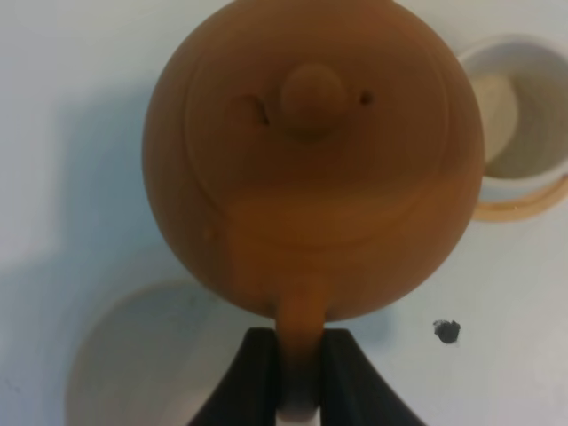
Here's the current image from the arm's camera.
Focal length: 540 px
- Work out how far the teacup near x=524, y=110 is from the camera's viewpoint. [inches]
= 8.4
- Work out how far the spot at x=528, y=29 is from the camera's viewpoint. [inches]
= 8.9
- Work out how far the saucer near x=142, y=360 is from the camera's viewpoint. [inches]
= 9.5
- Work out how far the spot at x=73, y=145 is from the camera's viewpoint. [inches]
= 10.4
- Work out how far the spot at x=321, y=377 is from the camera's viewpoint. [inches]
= 4.1
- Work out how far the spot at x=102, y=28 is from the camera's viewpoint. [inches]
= 10.4
